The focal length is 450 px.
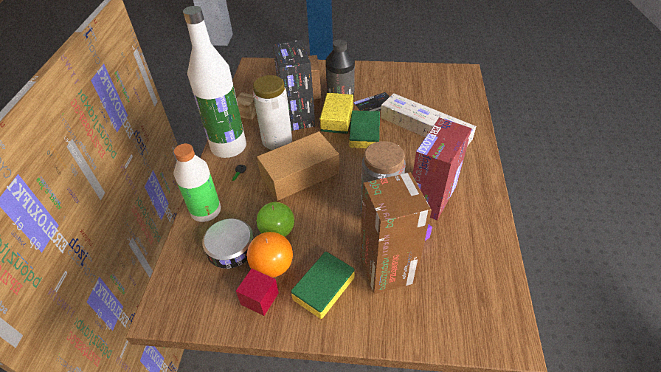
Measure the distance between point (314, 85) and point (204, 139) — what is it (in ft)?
4.91

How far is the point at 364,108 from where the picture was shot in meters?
1.03

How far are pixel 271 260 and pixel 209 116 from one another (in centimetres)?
32.6

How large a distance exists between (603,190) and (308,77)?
1.77 meters

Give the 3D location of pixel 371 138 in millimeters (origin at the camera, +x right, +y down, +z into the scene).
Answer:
(84, -98, 921)

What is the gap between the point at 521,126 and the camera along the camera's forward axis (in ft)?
7.82

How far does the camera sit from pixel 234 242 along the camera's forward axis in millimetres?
745

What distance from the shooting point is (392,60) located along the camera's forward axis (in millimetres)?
2836

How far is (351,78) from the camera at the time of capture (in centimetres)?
100.3

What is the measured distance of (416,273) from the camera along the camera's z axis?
2.295 feet

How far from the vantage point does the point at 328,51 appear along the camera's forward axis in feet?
8.29

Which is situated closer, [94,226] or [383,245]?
[383,245]

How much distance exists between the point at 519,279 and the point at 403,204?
0.912 ft

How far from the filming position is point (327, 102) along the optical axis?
985 millimetres

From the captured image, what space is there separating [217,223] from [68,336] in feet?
1.65

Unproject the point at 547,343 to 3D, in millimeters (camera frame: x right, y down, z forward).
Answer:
(776, 563, 1598)

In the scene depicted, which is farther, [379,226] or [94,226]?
[94,226]

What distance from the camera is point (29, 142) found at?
83.6 cm

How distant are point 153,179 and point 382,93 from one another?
72.5 centimetres

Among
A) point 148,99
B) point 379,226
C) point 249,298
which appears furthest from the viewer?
point 148,99

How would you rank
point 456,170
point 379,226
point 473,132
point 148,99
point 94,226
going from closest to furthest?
point 379,226 → point 456,170 → point 473,132 → point 94,226 → point 148,99

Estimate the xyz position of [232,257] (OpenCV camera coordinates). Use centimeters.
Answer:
(-16.0, 11.7, 72.8)
